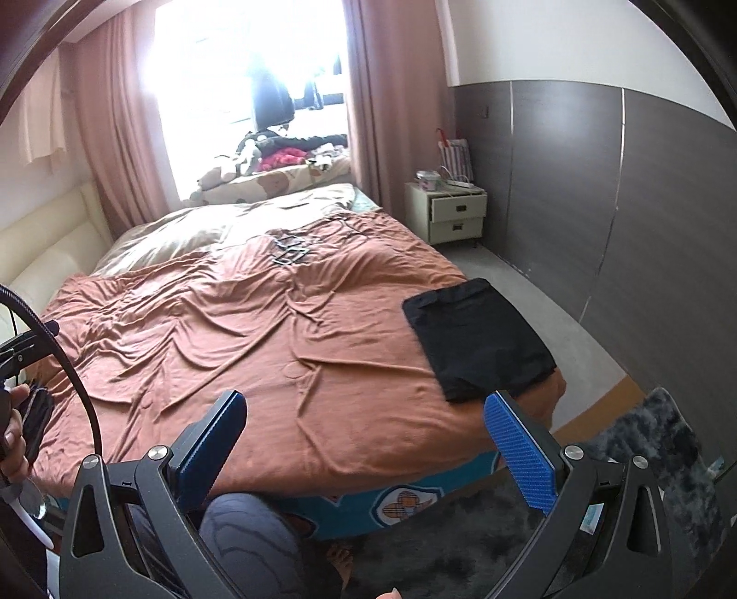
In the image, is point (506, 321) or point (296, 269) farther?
point (296, 269)

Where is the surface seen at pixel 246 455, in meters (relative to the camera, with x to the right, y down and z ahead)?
(-0.171, 0.208, 0.360)

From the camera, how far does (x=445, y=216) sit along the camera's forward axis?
6.130ft

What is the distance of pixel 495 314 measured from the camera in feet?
1.792

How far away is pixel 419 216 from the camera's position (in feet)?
6.390

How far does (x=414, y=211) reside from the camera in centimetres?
200.3

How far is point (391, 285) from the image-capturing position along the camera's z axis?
70.1 centimetres

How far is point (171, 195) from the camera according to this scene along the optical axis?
1521mm

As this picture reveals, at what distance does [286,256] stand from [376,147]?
4.739 ft

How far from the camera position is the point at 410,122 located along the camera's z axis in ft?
6.015

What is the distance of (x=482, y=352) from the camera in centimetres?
47.6

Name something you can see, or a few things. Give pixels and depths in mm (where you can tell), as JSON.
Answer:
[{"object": "rust-brown bedspread", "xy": [258, 332]}, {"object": "dark shaggy rug", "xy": [677, 470]}, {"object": "knee", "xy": [249, 544]}, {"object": "cream nightstand", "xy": [454, 210], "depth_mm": 1859}, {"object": "black pants", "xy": [477, 339], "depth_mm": 501}]

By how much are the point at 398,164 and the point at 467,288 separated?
66.96 inches

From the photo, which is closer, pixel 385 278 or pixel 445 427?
pixel 445 427

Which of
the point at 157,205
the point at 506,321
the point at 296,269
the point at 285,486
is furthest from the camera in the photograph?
the point at 157,205

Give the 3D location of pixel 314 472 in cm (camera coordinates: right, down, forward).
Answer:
(-7.0, 22.0, 35.4)

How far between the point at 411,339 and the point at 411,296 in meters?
0.110

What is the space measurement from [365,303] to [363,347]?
5.55 inches
